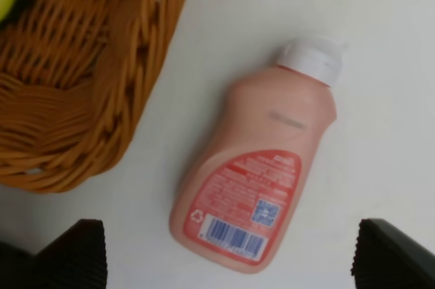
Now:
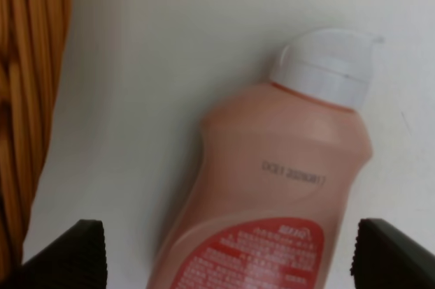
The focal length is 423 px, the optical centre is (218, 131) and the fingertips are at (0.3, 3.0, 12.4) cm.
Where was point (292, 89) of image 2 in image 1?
[292, 68]
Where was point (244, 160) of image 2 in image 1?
[257, 111]
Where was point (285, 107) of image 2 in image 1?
[286, 79]
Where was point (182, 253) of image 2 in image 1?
[207, 172]
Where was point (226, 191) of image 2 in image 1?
[242, 130]
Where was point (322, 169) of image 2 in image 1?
[305, 119]
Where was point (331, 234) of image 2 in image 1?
[306, 164]
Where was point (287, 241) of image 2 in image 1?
[278, 166]
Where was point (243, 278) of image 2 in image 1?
[246, 189]
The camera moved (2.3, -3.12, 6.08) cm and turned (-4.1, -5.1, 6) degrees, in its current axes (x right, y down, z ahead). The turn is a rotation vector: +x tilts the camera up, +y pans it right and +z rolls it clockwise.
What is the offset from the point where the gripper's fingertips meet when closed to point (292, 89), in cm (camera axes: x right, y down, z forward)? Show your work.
In image 1: (292, 68)
Lens distortion: small
With the camera's turn undone = (292, 68) rotated by (4.1, 5.1, -6) degrees = (324, 25)
Parallax in y = 25 - 89 = -64 px
Pixels from centre = 25 - 131 = -106 px
Depth = (focal length * move down - pixels from centre * move ahead) / parallax = (423 * (-3.12) - (-106) * 6.08) / (-64) = (-1319.76 - (-644.48)) / (-64) = -675.28 / (-64) = 10.6 cm
Right of the camera = (x - centre x) * depth / focal length = (292 - 218) * 10.6 / 423 = 1.9 cm
Down from the camera = (y - centre y) * depth / focal length = (89 - 131) * 10.6 / 423 = -1.1 cm
Offset = (right, down, depth) - fingertips = (1.9, -1.1, 10.6) - (0.3, 3.0, 12.4) = (1.6, -4.1, -1.8) cm
Would the fingertips close on that exact spot? no
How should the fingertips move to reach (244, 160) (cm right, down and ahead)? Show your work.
In image 1: (257, 111)
Lens distortion: small
With the camera's turn undone = (257, 111) rotated by (4.1, 5.1, -6) degrees = (292, 74)
Parallax in y = 74 - 160 = -86 px
Pixels from centre = 74 - 131 = -57 px
Depth = (focal length * move down - pixels from centre * move ahead) / parallax = (423 * (-3.12) - (-57) * 6.08) / (-86) = (-1319.76 - (-346.56)) / (-86) = -973.2 / (-86) = 11.3 cm
Right of the camera = (x - centre x) * depth / focal length = (244 - 218) * 11.3 / 423 = 0.7 cm
Down from the camera = (y - centre y) * depth / focal length = (160 - 131) * 11.3 / 423 = 0.8 cm
Offset = (right, down, depth) - fingertips = (0.7, 0.8, 11.3) - (0.3, 3.0, 12.4) = (0.4, -2.2, -1.1) cm
Would the fingertips close on that exact spot? no
